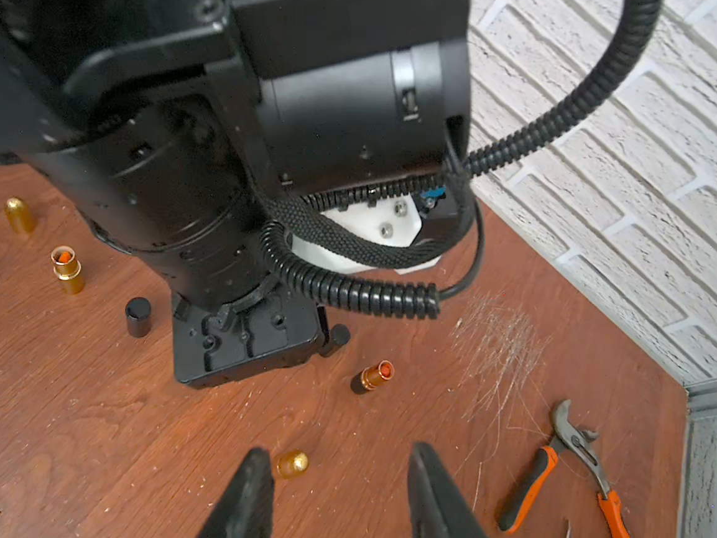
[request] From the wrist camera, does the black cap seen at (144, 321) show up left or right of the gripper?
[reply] left
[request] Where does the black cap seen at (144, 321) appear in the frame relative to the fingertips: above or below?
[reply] above
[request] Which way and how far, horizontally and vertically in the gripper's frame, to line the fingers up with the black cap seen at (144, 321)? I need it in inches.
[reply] left: 7.1, then down: 5.4
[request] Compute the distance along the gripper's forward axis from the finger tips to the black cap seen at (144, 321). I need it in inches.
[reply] 9.1
